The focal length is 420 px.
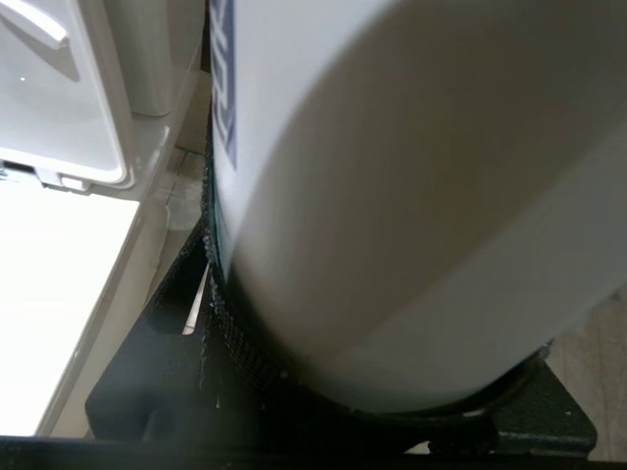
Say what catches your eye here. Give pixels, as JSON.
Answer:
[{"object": "white bottle", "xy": [413, 196]}]

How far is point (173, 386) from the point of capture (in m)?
0.070

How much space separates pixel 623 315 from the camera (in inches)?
39.19

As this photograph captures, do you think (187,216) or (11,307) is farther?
(187,216)

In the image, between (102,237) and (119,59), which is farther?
(102,237)

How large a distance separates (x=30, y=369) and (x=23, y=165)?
18.2 cm

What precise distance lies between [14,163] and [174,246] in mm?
459

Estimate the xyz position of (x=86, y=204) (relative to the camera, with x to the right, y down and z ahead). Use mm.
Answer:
(-218, -29, 385)

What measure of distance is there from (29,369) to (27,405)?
0.028m

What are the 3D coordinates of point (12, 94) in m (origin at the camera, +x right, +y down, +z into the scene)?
(-0.221, -0.103, 0.288)

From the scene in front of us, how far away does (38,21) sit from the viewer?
9.36 inches

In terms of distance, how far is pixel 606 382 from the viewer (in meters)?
0.912

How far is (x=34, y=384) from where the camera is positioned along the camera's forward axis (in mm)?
324

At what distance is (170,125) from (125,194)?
3.52 inches

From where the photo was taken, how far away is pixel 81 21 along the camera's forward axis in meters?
0.237

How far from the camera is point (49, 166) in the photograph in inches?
13.71

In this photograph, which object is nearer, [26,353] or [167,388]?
[167,388]

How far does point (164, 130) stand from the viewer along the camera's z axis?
42.3 centimetres
